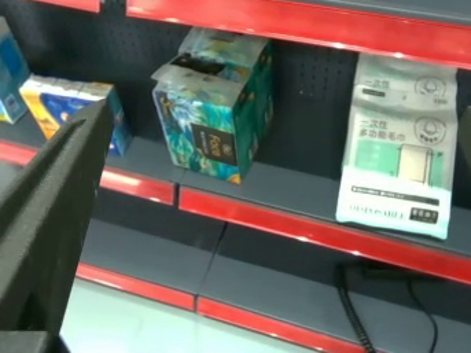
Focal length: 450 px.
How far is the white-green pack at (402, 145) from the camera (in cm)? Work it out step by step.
Physical span ≈ 16.7 cm
Endpoints: (348, 138), (455, 153)
Apparent span = sqrt((455 - 348)^2 + (153 - 138)^2) = 108 px
Depth = focal length * physical span / apparent span = 450 * 16.7 / 108 = 69.6 cm
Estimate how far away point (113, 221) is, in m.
1.092
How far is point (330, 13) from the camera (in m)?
0.451
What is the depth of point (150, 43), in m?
0.844
